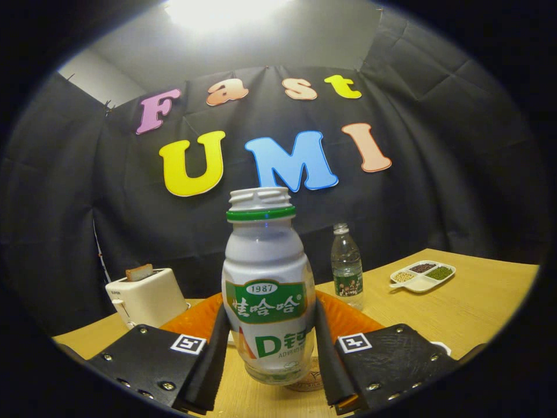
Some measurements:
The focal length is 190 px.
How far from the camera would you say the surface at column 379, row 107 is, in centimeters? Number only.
79.6
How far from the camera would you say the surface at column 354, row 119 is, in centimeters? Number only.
80.8
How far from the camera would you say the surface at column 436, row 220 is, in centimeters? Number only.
67.0
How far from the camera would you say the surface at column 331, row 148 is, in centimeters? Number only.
77.9
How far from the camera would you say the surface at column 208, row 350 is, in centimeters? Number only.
5.7
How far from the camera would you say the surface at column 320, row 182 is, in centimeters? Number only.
75.2
